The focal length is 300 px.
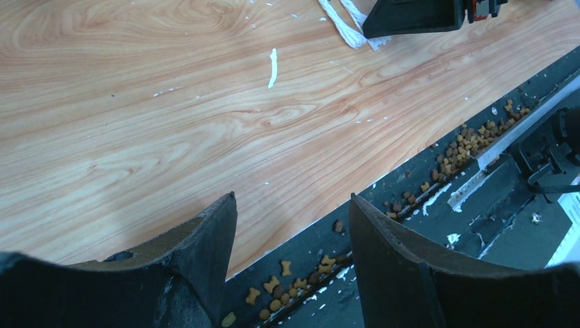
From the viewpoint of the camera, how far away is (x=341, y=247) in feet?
0.728

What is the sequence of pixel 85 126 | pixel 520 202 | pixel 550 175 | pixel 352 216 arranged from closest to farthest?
pixel 352 216 < pixel 85 126 < pixel 520 202 < pixel 550 175

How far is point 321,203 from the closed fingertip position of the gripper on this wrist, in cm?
5.7

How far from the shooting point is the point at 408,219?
22.9 cm

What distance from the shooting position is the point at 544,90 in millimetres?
398

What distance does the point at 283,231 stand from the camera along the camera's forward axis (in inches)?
7.36

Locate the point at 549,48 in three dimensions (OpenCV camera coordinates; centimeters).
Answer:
(33.7, -15.7, 38.8)

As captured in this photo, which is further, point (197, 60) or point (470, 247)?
point (470, 247)

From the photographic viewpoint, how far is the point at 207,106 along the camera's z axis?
0.189m

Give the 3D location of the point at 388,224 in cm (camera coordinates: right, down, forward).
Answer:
(3.3, 2.0, 10.4)

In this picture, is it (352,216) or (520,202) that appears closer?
(352,216)

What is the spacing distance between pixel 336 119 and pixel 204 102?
3.82 inches

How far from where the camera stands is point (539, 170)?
29.7 cm

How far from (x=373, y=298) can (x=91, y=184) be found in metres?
0.149

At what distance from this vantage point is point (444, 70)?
0.291 m

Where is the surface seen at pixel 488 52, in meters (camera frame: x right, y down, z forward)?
(0.217, -0.129, 0.329)

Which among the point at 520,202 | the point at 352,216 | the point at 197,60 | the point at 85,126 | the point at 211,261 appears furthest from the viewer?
the point at 520,202

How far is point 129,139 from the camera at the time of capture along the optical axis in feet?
0.546

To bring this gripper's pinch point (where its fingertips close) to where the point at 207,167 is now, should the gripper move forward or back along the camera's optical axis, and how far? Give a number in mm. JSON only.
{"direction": "forward", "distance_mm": 30}

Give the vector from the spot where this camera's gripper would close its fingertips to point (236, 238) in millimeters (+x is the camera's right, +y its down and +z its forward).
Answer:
(-33, 25, 26)

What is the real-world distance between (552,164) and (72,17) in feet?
1.406

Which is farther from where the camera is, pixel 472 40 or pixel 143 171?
pixel 472 40

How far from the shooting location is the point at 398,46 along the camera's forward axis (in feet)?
0.897

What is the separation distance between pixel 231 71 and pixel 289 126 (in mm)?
54

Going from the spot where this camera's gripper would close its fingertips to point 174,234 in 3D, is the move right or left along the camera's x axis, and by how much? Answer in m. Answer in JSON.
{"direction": "left", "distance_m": 0.037}

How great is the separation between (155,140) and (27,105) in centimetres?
6.4

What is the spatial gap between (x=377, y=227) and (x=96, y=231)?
0.139 meters
